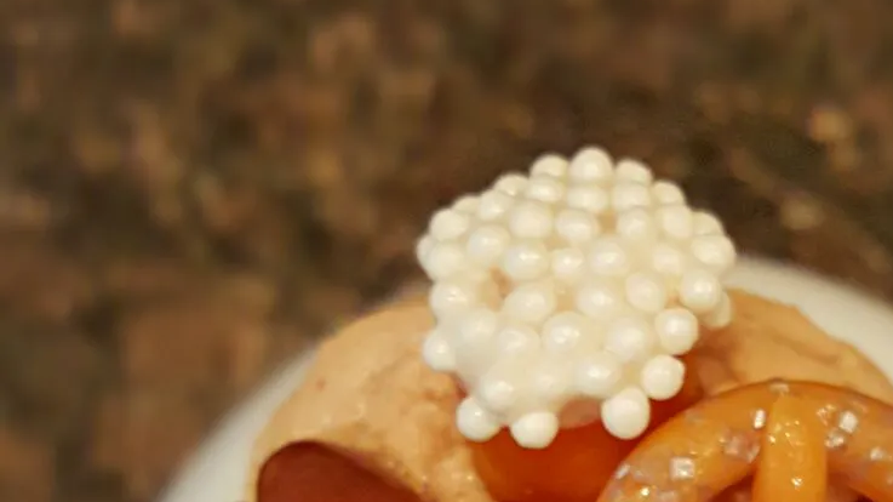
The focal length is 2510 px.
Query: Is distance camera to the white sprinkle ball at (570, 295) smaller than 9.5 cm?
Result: no
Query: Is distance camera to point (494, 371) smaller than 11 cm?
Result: no
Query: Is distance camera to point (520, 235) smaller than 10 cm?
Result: no
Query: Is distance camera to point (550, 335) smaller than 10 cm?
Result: no
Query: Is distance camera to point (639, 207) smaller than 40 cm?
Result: yes
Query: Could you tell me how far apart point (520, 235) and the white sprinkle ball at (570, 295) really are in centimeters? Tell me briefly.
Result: It's about 0.7 cm.
